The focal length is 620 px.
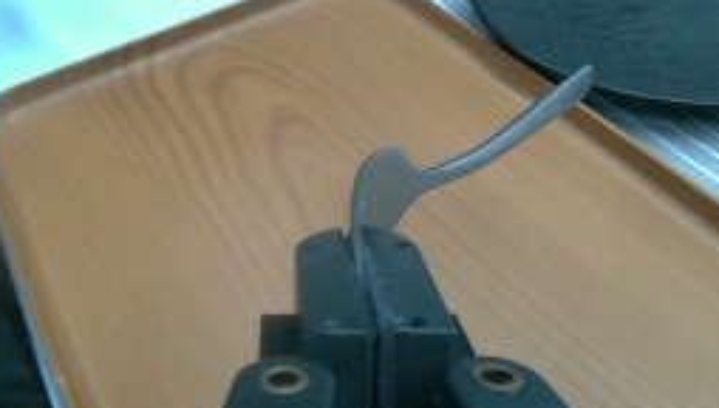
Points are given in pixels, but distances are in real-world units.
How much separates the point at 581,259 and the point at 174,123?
0.21 m

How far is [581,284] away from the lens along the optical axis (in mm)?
254

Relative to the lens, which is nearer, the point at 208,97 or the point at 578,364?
the point at 578,364

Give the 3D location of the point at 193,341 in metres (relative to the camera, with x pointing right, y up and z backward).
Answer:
(-0.065, -0.054, -0.233)

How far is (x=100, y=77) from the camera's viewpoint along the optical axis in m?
0.34

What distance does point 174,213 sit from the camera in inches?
10.93

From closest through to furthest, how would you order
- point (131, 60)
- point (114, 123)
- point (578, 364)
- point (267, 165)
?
point (578, 364), point (267, 165), point (114, 123), point (131, 60)

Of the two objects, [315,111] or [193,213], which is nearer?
[193,213]

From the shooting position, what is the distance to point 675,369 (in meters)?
0.23

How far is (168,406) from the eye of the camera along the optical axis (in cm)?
21.5

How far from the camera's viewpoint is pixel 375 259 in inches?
4.28

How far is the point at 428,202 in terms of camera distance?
28.3 cm

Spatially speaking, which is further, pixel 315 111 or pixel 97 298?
pixel 315 111

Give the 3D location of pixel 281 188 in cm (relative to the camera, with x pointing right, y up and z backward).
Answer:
(-3.7, 0.7, -28.9)

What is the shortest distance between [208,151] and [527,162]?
0.15 metres

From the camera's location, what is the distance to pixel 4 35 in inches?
15.08

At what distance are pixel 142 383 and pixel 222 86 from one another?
17.9cm

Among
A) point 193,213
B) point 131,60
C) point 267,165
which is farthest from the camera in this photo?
point 131,60

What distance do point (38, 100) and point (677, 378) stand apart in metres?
0.33

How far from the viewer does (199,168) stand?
29.7cm

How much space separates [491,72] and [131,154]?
0.638 feet

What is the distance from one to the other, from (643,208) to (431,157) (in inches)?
3.72

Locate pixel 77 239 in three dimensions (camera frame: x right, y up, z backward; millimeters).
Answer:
(-128, -16, -267)
